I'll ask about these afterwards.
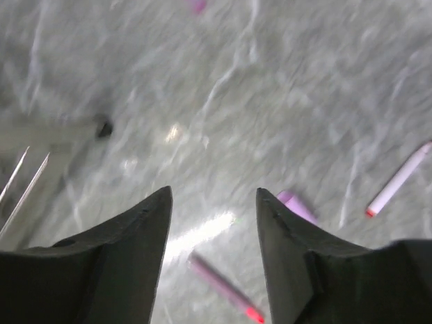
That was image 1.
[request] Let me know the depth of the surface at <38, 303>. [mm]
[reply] 52 mm.
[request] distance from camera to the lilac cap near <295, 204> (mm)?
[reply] 261 mm.
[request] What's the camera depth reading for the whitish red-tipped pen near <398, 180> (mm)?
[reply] 247 mm.
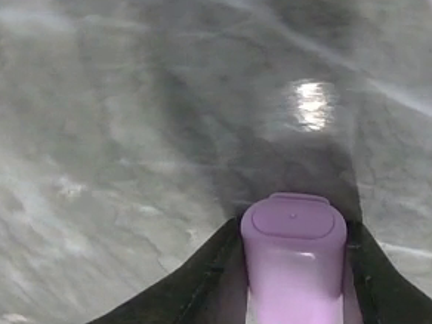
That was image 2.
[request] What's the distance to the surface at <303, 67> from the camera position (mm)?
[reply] 112 mm.
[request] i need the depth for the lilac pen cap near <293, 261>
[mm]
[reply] 128 mm.
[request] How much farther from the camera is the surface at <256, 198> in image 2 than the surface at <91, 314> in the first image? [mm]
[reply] 72 mm.
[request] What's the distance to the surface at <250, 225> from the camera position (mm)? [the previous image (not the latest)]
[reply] 275 mm.
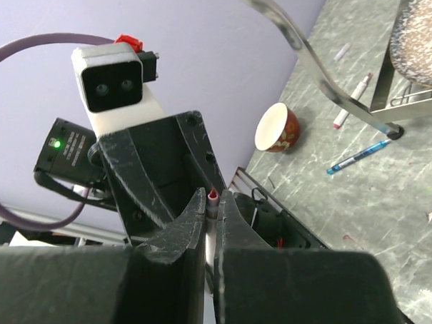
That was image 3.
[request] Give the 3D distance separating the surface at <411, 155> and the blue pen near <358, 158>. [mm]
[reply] 84 mm.
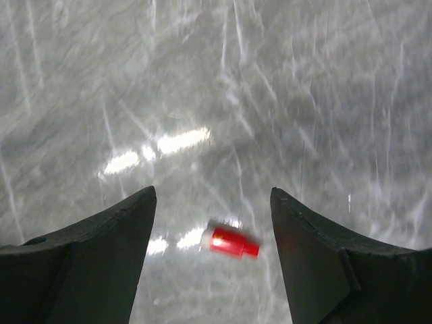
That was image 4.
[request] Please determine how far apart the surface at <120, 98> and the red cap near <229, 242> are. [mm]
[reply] 126 mm.
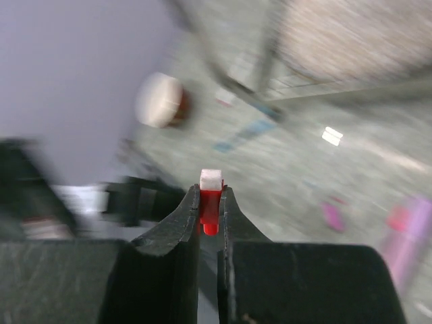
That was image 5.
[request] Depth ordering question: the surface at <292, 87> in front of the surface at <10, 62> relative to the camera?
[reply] Yep.
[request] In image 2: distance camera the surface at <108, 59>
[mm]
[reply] 120 mm.
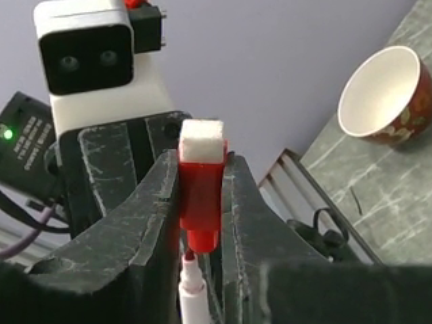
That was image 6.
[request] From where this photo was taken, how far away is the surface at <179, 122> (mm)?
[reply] 241 mm.
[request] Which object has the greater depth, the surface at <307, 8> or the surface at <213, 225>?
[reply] The surface at <307, 8>.
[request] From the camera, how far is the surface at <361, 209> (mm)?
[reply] 624 mm.
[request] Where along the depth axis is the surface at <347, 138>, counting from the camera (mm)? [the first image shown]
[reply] 248 mm.
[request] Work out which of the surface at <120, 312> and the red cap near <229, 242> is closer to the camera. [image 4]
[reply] The surface at <120, 312>.
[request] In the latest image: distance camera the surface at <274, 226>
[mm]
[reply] 94 mm.
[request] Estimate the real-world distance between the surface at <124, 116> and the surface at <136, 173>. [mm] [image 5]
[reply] 160 mm.
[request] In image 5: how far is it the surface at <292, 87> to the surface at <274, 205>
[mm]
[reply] 190 mm.
